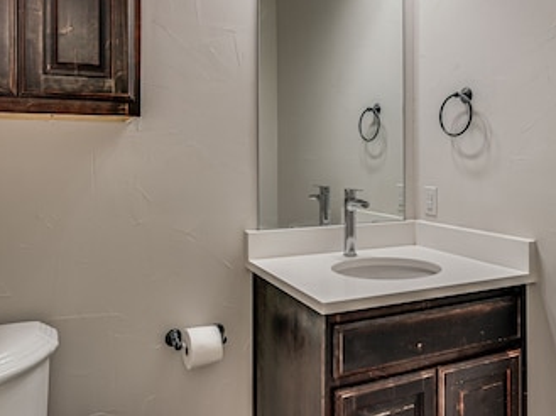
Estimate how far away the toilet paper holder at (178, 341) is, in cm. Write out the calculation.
Edges: (164, 340), (225, 333)
True span: about 20.4 cm
Span in pixels = sqrt((225 - 164)^2 + (340 - 333)^2) = 61 px
Focal length: about 500 px
Depth = focal length * true span / span in pixels = 500 * 20.4 / 61 = 167.2 cm
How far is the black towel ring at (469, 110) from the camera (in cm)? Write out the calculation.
Edges: (456, 90), (456, 138)
True span: about 17.5 cm
Span in pixels = 138 - 90 = 48 px
Depth = focal length * true span / span in pixels = 500 * 17.5 / 48 = 182.3 cm
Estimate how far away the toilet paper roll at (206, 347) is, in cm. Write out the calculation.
Edges: (203, 325), (203, 366)
True span: about 13.2 cm
Span in pixels = 366 - 325 = 41 px
Depth = focal length * true span / span in pixels = 500 * 13.2 / 41 = 161.0 cm
